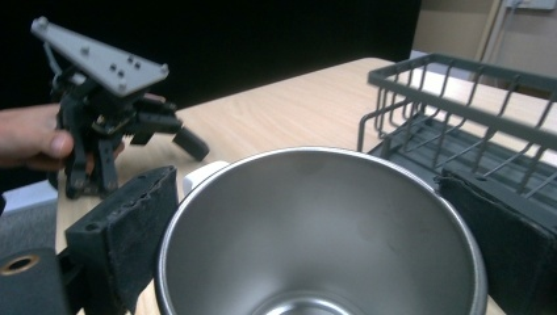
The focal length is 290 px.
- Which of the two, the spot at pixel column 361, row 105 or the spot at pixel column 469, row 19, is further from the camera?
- The spot at pixel column 469, row 19.
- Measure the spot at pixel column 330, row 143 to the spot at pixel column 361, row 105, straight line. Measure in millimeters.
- 119 millimetres.
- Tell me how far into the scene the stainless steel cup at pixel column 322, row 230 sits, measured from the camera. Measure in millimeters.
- 105 millimetres.
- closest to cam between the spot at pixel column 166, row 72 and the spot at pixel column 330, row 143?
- The spot at pixel column 166, row 72.
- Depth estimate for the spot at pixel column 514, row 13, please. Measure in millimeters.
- 1278 millimetres.
